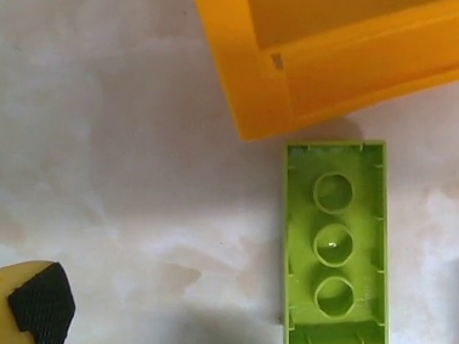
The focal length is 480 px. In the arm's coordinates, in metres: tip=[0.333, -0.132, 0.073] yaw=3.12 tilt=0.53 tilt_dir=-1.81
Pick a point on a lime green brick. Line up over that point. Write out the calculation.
Lime green brick: pixel (333, 244)
Spot straight below the gripper: (268, 231)
Offset right in the picture ≈ 0.019 m
Offset up in the picture ≈ -0.003 m
Picture right, in the arm's axes = (cos(yaw), sin(yaw)) = (cos(3.12), sin(3.12)) = (-1.000, 0.022)
Picture up, in the arm's axes = (-sin(yaw), cos(yaw)) = (-0.022, -1.000)
Move = offset right × picture right + offset up × picture up = 0.019 × (-1.000, 0.022) + (-0.003) × (-0.022, -1.000) = (-0.019, 0.003) m
New position = tip + move = (0.333, -0.132) + (-0.019, 0.003) = (0.314, -0.129) m
Length of the move = √((-0.019)² + 0.003²) = 0.019 m
Lined up already (within 0.02 m)? 0.019 < 0.02, so yes
